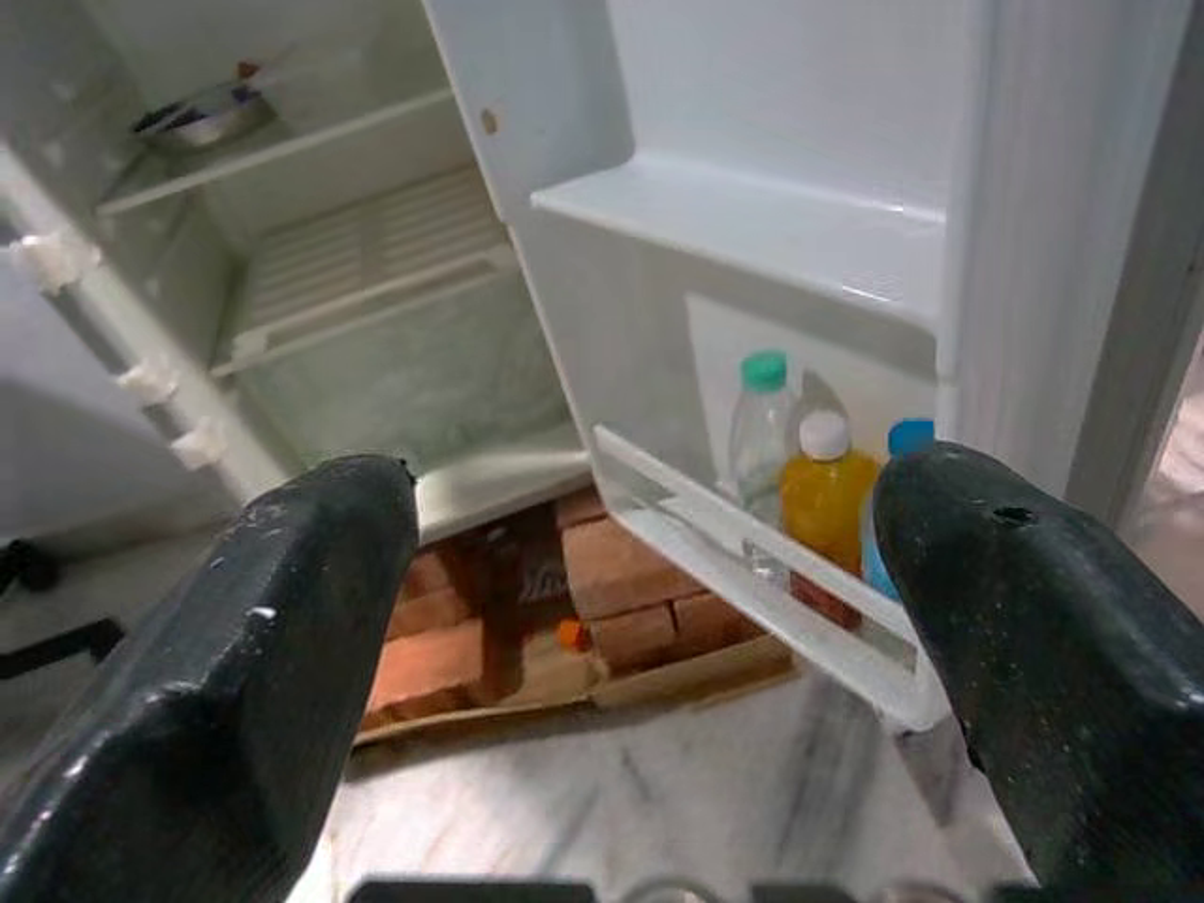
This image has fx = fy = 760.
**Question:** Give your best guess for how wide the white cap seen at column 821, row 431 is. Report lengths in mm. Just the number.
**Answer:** 30

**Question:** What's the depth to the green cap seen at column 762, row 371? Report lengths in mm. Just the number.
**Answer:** 489

